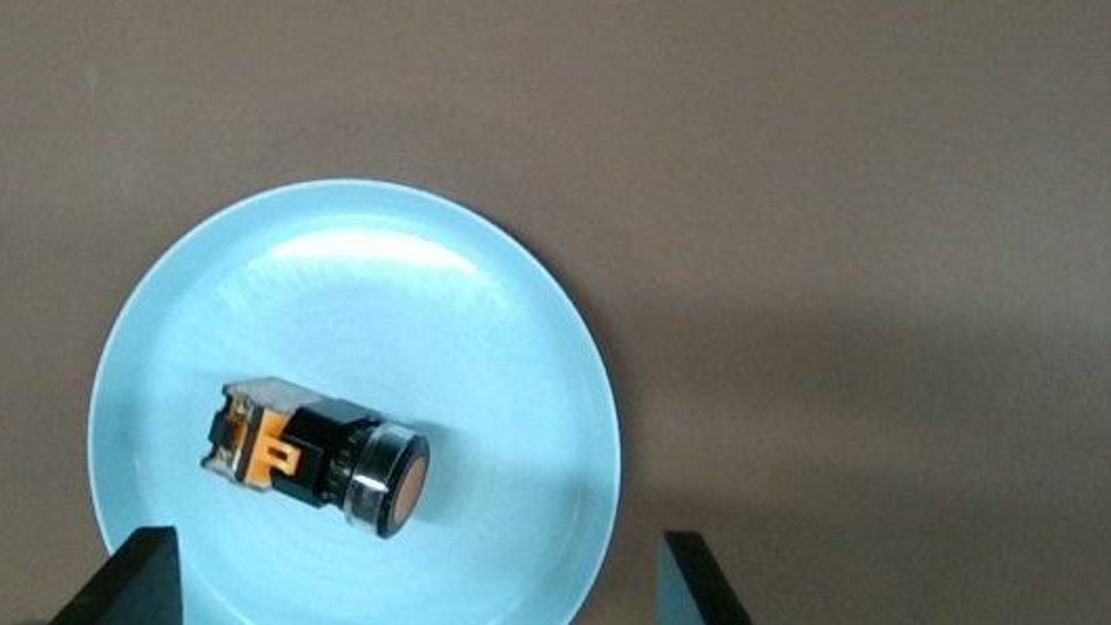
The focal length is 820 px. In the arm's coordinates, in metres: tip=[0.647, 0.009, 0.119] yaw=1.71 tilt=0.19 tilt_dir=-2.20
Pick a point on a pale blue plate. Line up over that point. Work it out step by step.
Pale blue plate: pixel (495, 303)
Going straight down, the gripper lands at: (485, 462)
Gap right in the image ≈ 0.005 m
Gap up in the image ≈ 0.054 m
Image right, in the arm's axes = (cos(yaw), sin(yaw)) = (cos(1.71), sin(1.71)) = (-0.139, 0.990)
Image up, in the arm's axes = (-sin(yaw), cos(yaw)) = (-0.990, -0.139)
Move = gap right · image right + gap up · image up = 0.005 · (-0.139, 0.990) + 0.054 · (-0.990, -0.139) = (-0.054, -0.003) m
Target = tip + move = (0.647, 0.009) + (-0.054, -0.003) = (0.593, 0.006) m
Distance to move = √((-0.054)² + (-0.003)²) = 0.054 m
Lined up before moving (within 0.02 m)? 0.054 ≥ 0.02, so no
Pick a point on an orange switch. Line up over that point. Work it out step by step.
Orange switch: pixel (315, 460)
Going straight down, the gripper lands at: (485, 462)
Gap right in the image ≈ -0.050 m
Gap up in the image ≈ 0.006 m
Image right, in the arm's axes = (cos(yaw), sin(yaw)) = (cos(1.71), sin(1.71)) = (-0.139, 0.990)
Image up, in the arm's axes = (-sin(yaw), cos(yaw)) = (-0.990, -0.139)
Move = gap right · image right + gap up · image up = -0.050 · (-0.139, 0.990) + 0.006 · (-0.990, -0.139) = (0.001, -0.050) m
Target = tip + move = (0.647, 0.009) + (0.001, -0.050) = (0.648, -0.041) m
Distance to move = √(0.001² + (-0.050)²) = 0.050 m
Lined up before moving (within 0.02 m)? 0.050 ≥ 0.02, so no
